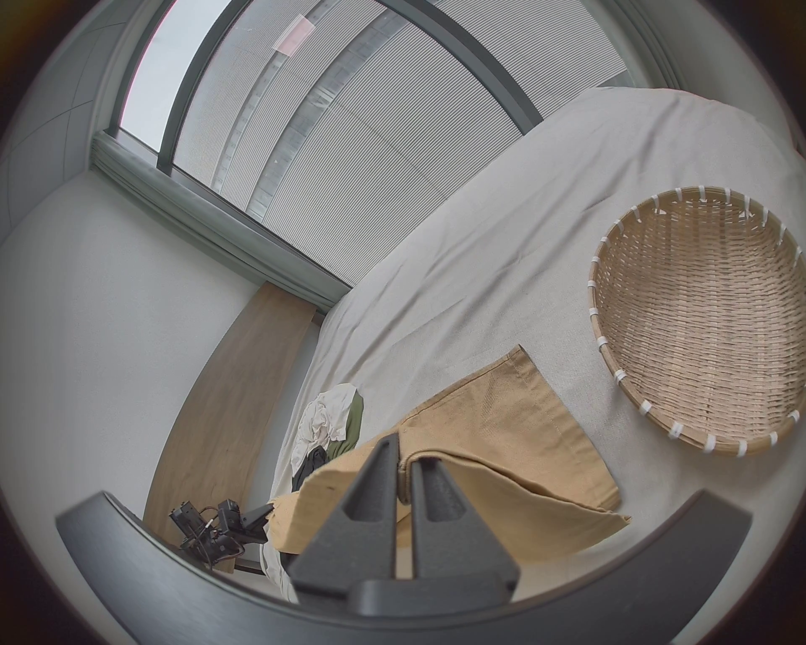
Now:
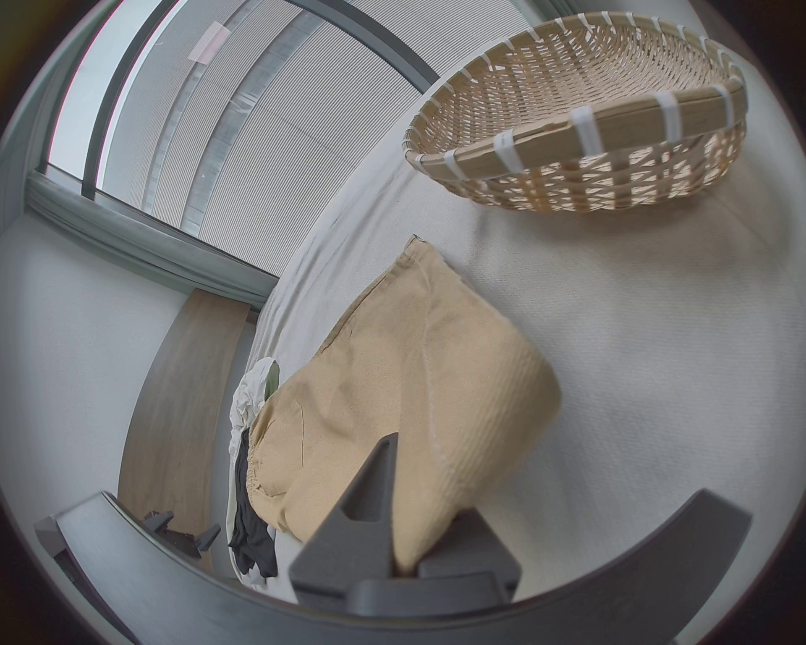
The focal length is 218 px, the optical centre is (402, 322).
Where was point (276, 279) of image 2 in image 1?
[348, 288]
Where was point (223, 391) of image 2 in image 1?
[281, 388]
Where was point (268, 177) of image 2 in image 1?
[355, 190]
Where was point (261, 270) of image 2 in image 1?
[333, 276]
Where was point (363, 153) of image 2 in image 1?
[453, 181]
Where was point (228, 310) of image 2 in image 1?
[295, 308]
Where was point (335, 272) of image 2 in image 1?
[446, 337]
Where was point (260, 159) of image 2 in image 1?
[350, 171]
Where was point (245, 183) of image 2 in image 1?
[332, 192]
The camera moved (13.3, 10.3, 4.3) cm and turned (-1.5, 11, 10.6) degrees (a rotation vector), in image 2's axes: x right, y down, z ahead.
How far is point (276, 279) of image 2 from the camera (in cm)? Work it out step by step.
In image 1: (348, 288)
Lens distortion: too large to triangulate
Depth by eye ~ 120.6 cm
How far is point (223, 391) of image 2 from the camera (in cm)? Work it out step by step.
In image 1: (281, 388)
Lens distortion: too large to triangulate
Depth by eye ~ 83.0 cm
